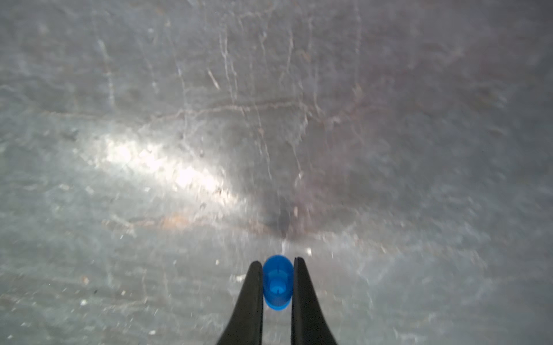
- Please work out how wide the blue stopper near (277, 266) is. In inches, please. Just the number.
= 0.5
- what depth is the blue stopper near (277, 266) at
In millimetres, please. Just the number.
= 86
